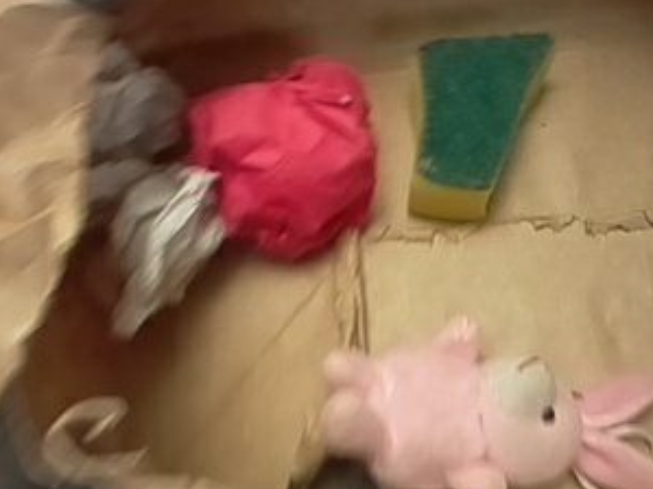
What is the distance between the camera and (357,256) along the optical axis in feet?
0.78

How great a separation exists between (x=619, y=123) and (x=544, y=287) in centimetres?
6.4

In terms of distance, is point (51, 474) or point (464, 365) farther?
point (464, 365)

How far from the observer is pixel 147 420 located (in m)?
0.23

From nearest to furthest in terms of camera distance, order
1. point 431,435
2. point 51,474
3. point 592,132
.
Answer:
point 51,474 < point 431,435 < point 592,132

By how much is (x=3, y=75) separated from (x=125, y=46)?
97 mm

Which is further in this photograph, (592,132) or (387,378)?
(592,132)

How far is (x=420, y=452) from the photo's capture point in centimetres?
18.7

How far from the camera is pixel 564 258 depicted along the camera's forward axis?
0.24m

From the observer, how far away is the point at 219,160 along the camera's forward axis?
0.21 meters

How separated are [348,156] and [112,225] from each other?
2.76 inches

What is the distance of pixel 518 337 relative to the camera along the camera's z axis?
229mm

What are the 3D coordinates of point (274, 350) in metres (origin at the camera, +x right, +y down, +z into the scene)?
(-0.017, 0.034, 0.234)

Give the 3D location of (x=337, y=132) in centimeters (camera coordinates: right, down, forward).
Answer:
(0.3, -3.2, 21.0)

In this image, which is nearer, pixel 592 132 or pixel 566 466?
pixel 566 466

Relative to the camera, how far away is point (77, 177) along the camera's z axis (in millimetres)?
159

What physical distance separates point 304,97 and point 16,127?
0.08 metres

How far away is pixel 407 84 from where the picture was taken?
25.9cm

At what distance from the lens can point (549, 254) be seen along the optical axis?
237 mm

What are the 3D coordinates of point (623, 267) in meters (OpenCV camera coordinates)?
(0.097, 0.007, 0.233)

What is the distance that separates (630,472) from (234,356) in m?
0.13

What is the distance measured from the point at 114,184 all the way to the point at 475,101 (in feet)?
0.36

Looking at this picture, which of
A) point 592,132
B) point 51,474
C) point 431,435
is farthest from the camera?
point 592,132
